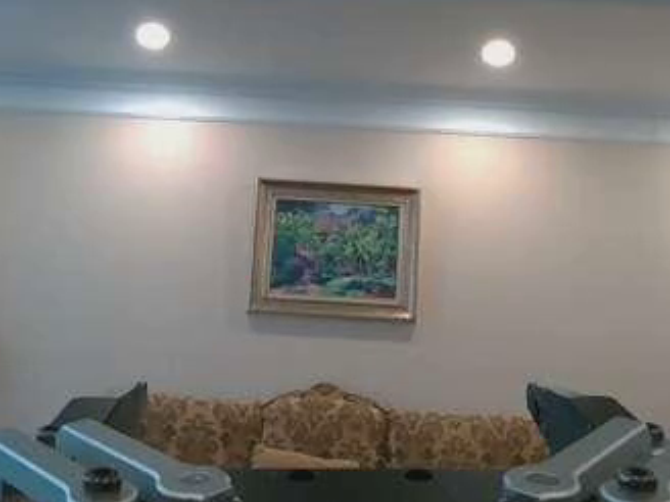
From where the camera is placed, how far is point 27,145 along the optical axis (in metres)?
3.88

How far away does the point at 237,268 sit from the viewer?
3815 mm

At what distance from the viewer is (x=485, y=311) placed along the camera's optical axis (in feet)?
12.57

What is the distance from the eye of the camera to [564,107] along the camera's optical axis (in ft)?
13.18

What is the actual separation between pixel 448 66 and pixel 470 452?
1745 millimetres

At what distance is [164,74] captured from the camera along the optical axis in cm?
396.6

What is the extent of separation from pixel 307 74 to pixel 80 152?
3.882 ft

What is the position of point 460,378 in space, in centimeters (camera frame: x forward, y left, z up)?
(376.9, -58.0, -59.1)

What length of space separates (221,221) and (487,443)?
1581 mm

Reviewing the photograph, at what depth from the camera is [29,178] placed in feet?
12.63

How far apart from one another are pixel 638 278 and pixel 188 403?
7.187ft

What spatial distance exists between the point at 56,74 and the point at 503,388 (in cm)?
267.1

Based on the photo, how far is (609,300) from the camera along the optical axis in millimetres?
3868

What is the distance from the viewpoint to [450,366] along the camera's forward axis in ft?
12.39

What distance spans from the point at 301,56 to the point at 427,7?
72.6 cm

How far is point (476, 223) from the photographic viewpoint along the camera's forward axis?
3.91 m

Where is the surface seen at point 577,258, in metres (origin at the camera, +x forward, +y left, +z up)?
(3.899, -1.161, -0.032)

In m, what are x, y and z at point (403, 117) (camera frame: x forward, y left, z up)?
(3.979, -0.339, 0.667)
